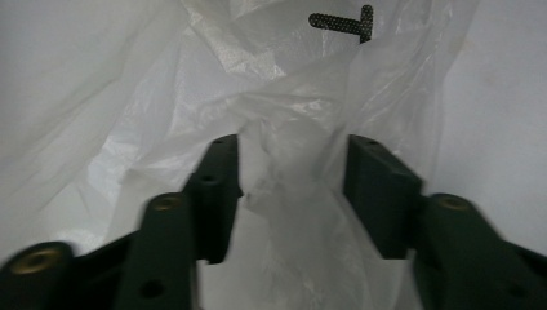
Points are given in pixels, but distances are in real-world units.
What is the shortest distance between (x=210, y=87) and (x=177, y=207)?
0.367ft

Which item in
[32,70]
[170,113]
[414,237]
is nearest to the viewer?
[414,237]

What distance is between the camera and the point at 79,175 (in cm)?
18.5

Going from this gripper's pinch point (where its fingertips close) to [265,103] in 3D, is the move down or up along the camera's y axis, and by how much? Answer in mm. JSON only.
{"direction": "up", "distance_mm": 35}

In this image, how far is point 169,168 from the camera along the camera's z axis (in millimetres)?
166

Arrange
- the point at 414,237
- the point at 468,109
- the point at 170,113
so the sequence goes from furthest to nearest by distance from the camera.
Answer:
the point at 170,113 > the point at 468,109 > the point at 414,237

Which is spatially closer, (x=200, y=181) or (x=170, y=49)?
(x=200, y=181)

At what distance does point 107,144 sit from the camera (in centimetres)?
18.1

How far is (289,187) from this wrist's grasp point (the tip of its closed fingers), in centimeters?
3.2

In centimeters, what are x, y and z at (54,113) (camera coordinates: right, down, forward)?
(-15.5, -3.0, 19.7)

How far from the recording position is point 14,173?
0.659 feet

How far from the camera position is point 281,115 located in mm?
146

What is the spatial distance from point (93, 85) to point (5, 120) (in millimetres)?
96

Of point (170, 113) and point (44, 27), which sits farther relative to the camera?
point (44, 27)

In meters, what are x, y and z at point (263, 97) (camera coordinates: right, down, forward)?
(-0.005, -0.031, 0.151)

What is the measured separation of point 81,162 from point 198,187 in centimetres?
15.2

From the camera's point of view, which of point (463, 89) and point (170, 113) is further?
point (170, 113)

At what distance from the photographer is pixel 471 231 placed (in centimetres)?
6.2

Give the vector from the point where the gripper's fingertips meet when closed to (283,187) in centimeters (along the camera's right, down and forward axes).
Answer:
(-0.5, 0.9, 3.2)

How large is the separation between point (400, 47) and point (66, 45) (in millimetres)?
237

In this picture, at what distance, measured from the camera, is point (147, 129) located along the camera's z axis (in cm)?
17.4

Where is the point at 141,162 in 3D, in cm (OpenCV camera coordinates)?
(-8.1, 0.4, 17.2)

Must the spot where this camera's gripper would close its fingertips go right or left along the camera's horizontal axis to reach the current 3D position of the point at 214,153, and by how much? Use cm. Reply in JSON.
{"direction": "left", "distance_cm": 2.9}

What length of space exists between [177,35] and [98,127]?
8.0cm

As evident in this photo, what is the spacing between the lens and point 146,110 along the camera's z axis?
0.176 metres

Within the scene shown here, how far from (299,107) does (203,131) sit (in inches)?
2.38

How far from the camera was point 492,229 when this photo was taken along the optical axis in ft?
0.206
